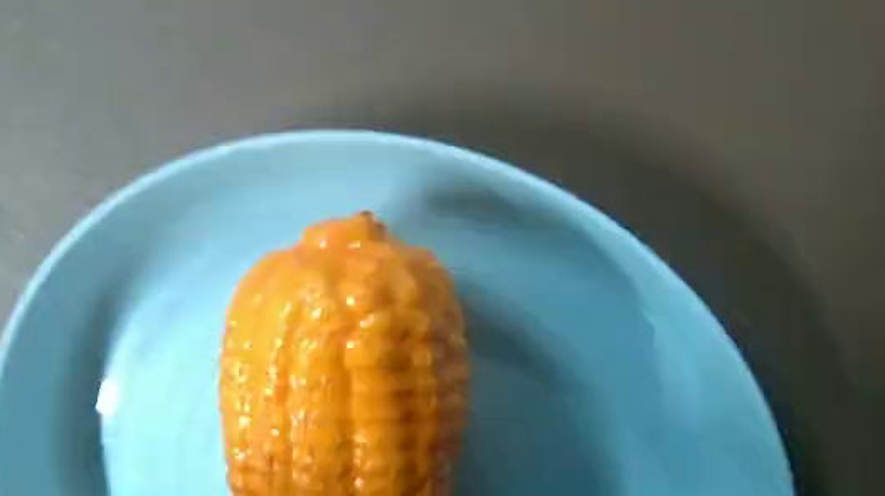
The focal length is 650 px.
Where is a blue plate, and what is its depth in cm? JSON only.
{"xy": [623, 458], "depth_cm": 14.4}
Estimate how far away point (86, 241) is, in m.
0.142
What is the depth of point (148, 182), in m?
0.134
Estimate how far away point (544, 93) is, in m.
0.130
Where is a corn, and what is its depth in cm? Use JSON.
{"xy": [345, 352], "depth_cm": 9.7}
